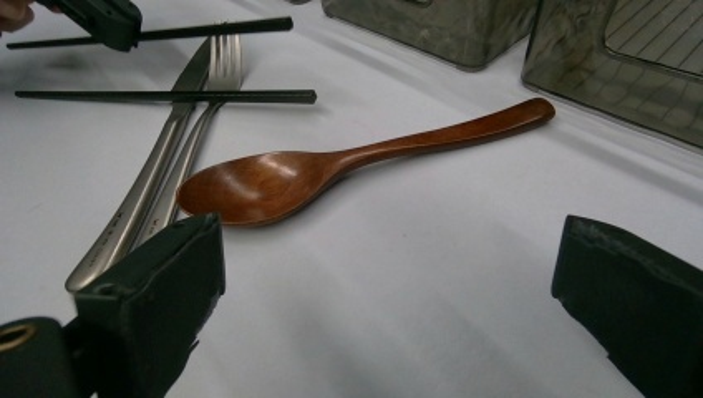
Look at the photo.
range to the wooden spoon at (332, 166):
6.4 inches.
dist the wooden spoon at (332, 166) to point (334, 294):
2.3 inches.
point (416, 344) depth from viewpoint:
4.7 inches.
